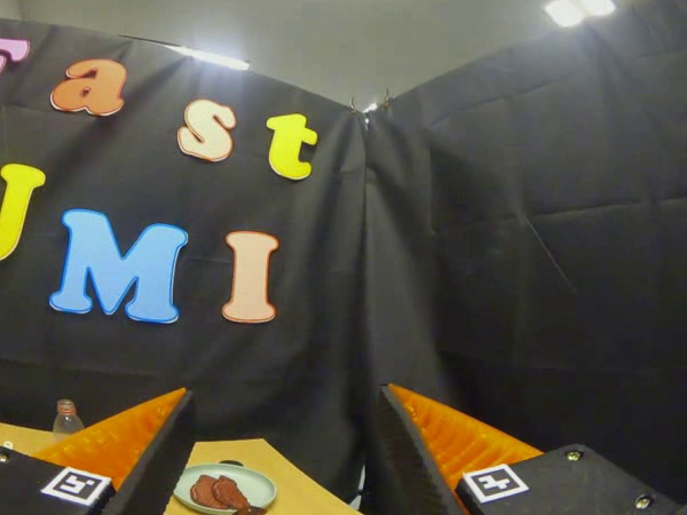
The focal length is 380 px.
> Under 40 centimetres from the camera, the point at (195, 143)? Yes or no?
no
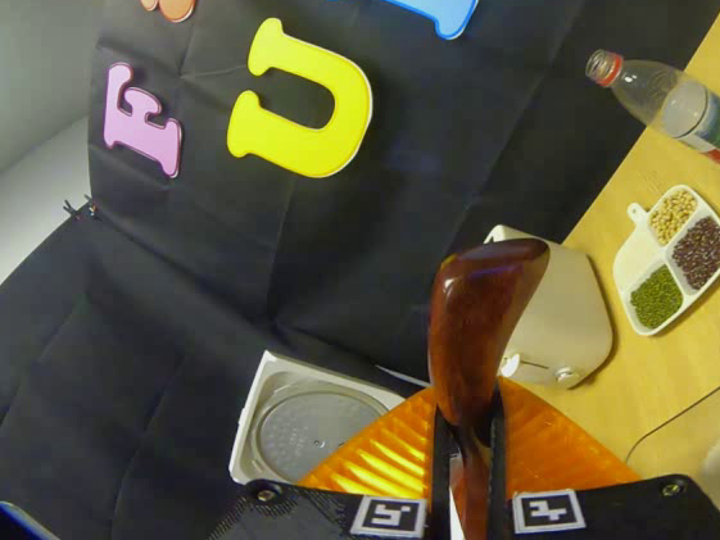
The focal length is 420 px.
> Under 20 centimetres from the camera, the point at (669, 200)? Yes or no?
no
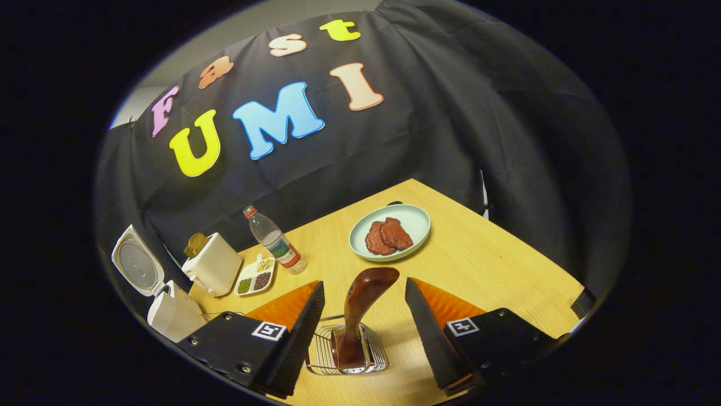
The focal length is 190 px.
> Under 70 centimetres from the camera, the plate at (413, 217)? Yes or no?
yes
